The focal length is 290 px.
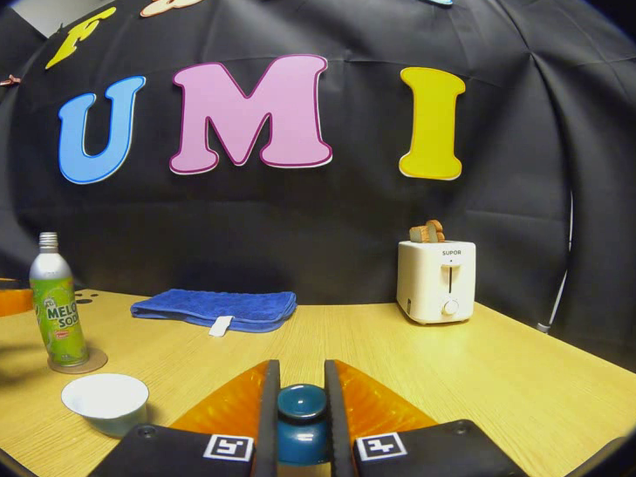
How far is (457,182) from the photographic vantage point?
0.604 m

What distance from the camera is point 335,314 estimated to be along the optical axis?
0.609 m

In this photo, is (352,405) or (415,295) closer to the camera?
(352,405)

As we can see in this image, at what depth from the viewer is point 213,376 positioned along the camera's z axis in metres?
0.302

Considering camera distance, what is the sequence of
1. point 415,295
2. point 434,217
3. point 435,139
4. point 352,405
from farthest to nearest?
1. point 434,217
2. point 435,139
3. point 415,295
4. point 352,405

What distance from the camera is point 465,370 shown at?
0.290m

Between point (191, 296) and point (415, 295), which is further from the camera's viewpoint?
point (191, 296)

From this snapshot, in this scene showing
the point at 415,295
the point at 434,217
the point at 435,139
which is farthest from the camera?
the point at 434,217

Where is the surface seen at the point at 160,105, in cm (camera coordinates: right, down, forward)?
(-38.3, -37.8, 54.3)

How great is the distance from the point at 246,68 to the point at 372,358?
71.5cm

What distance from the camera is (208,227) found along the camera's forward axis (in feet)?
2.081

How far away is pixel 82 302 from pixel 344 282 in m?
0.757

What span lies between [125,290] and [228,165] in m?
0.524

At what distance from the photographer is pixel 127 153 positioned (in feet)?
1.846

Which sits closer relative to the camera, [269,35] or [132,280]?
[269,35]

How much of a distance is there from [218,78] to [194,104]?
0.301 feet

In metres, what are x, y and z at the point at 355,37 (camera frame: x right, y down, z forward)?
(0.102, -0.553, 0.511)

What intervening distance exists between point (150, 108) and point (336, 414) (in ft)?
2.520

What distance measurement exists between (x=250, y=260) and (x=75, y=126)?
69.5cm

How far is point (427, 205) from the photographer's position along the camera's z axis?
630 mm

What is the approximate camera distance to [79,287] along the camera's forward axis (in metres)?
0.663

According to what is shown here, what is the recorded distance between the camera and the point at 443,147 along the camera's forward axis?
0.572 m

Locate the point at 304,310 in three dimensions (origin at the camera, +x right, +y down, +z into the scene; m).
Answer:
(-0.030, 0.195, 0.652)
